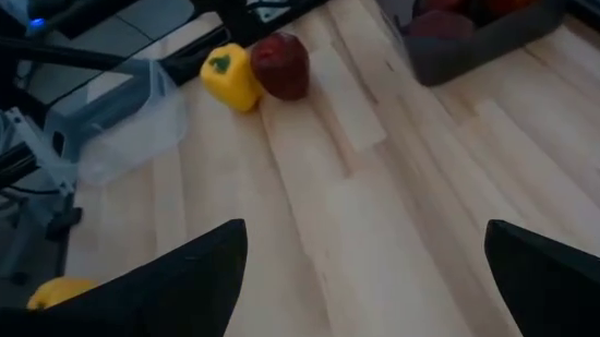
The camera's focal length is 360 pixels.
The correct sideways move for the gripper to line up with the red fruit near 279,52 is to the left.
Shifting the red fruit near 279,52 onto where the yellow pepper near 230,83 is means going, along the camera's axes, 70 mm to the left, 27 mm down and 36 mm forward.
